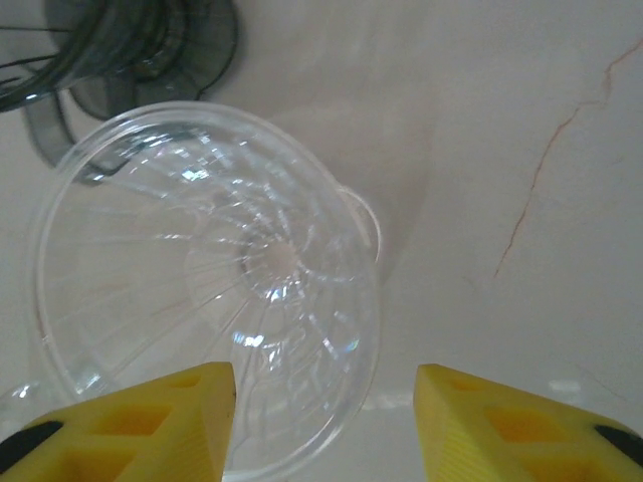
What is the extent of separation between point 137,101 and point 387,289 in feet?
0.463

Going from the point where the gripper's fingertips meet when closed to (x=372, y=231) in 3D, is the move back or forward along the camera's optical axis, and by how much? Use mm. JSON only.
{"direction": "forward", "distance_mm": 78}

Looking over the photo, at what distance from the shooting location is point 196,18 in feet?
0.558

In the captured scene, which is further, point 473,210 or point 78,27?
point 473,210

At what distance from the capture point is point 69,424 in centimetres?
6.3

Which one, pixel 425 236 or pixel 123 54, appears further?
pixel 425 236

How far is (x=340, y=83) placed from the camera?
16.8cm

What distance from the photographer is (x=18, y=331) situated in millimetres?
231

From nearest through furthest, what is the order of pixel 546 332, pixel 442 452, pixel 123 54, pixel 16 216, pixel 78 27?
pixel 442 452 < pixel 78 27 < pixel 123 54 < pixel 546 332 < pixel 16 216

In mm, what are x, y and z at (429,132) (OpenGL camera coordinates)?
(45, 45, -162)

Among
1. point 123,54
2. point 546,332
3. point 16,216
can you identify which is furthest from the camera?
point 16,216

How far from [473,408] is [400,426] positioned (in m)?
0.124

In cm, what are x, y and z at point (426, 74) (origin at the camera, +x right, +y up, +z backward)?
(4.3, 6.7, -15.9)

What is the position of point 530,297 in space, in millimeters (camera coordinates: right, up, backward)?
(86, -23, -160)

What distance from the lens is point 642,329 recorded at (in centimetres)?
15.1

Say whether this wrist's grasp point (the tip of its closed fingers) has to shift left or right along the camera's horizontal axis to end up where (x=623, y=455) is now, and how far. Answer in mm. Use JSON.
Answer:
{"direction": "right", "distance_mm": 42}

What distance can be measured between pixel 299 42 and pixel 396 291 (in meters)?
0.116

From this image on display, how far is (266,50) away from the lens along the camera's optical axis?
174 millimetres

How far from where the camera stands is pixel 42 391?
232 millimetres

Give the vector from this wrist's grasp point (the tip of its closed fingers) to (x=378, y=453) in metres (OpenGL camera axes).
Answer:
(0.026, -0.066, -0.090)

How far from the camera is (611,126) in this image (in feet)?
0.478

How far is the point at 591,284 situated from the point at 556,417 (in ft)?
0.364

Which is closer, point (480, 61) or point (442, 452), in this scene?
point (442, 452)

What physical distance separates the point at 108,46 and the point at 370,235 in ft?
0.381

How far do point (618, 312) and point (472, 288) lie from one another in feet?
0.179

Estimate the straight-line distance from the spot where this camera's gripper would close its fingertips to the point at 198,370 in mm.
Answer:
30

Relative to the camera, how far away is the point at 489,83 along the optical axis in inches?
6.05
